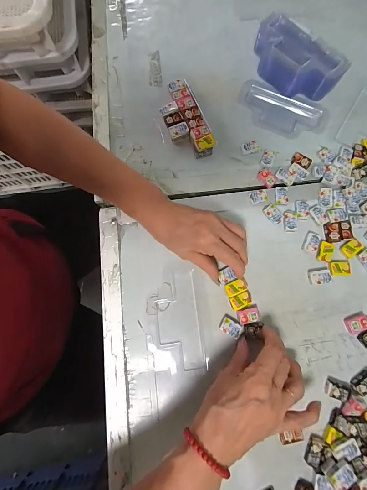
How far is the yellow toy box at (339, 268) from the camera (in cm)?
34.0
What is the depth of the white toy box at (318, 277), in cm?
33.8
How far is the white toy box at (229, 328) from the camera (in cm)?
32.2
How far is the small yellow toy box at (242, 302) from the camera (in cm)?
32.9
